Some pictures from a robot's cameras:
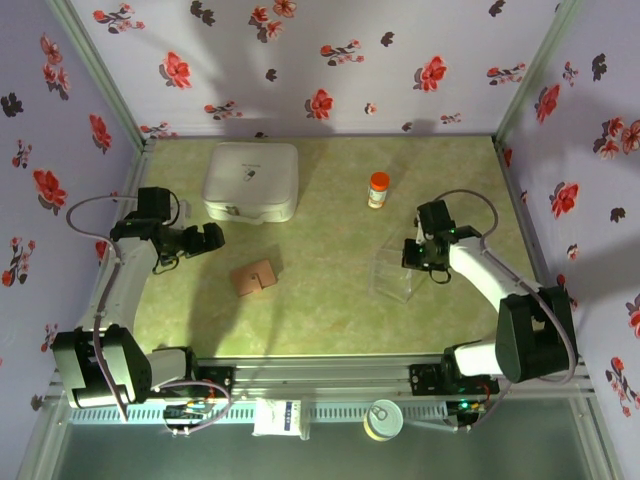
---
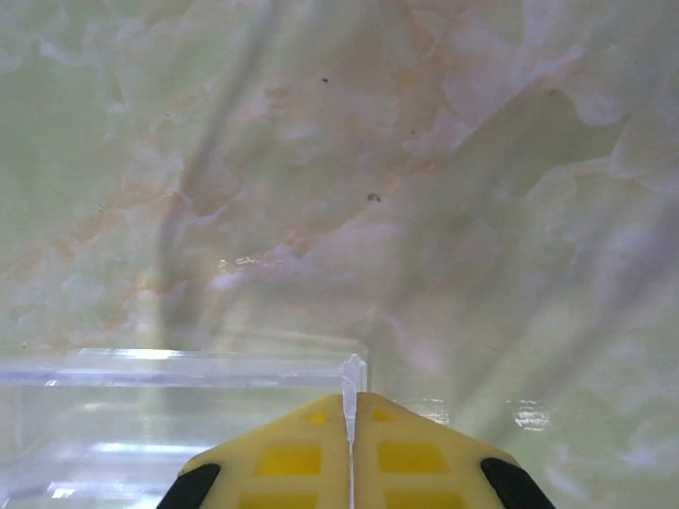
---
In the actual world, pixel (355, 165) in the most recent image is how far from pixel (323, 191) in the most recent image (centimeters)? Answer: Roughly 1.4cm.
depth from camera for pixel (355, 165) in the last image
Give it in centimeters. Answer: Roughly 13.7cm.
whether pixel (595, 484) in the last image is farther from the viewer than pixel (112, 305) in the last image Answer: No
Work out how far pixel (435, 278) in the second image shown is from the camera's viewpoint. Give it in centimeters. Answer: Maybe 13.7cm.
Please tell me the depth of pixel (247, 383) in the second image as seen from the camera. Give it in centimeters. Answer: That's 15.4cm.
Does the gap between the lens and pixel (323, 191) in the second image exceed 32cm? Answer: No
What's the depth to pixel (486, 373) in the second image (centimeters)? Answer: 13.8cm, roughly.
